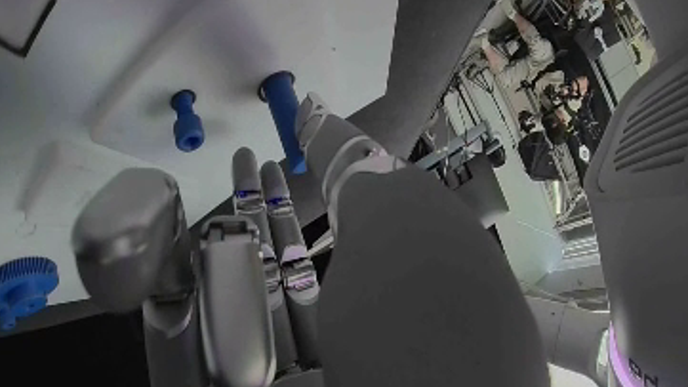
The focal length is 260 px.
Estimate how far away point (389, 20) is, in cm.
14.0
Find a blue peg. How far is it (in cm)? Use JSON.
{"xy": [284, 111], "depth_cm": 11.7}
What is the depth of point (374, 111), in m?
0.260
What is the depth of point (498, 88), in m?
2.535
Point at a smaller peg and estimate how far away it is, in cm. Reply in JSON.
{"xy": [185, 119], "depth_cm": 9.4}
